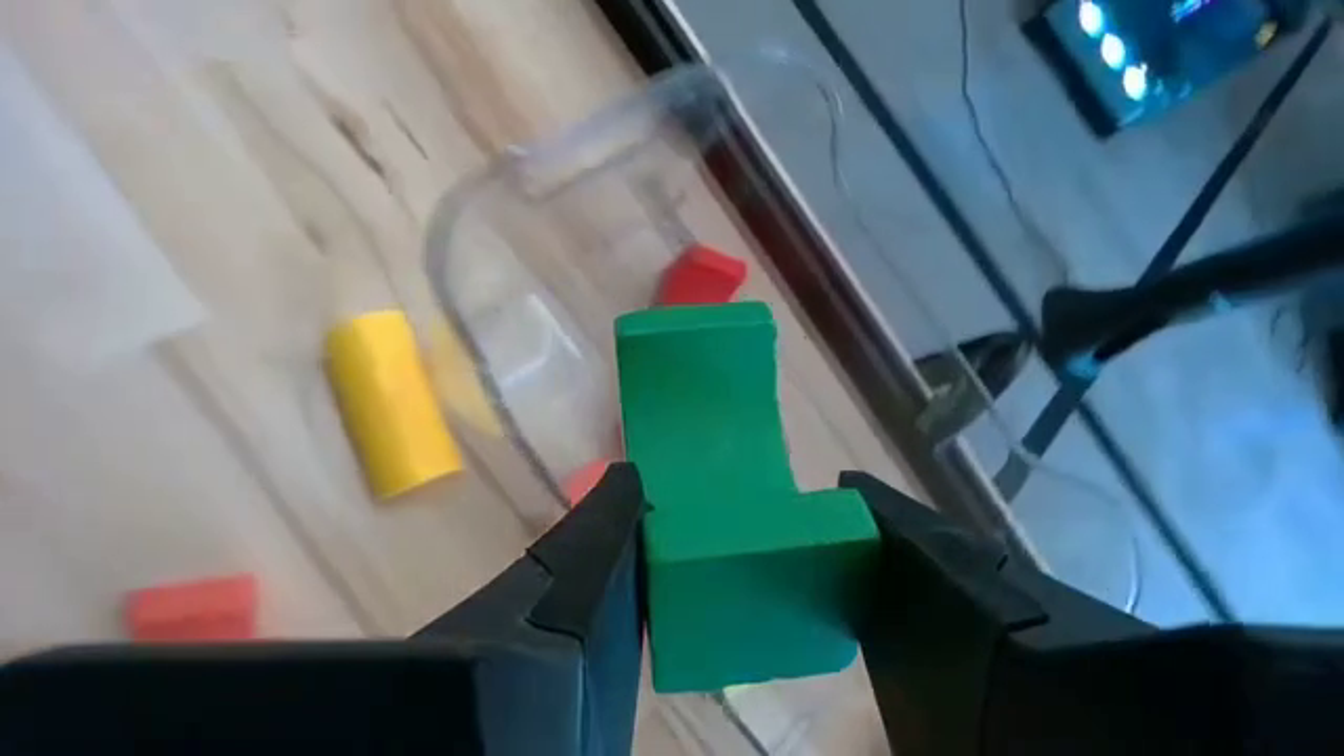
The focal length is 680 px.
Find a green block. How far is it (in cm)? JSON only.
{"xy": [725, 494], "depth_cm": 9.7}
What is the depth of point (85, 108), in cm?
23.1
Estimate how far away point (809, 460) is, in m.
0.329
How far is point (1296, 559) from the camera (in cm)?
206.3
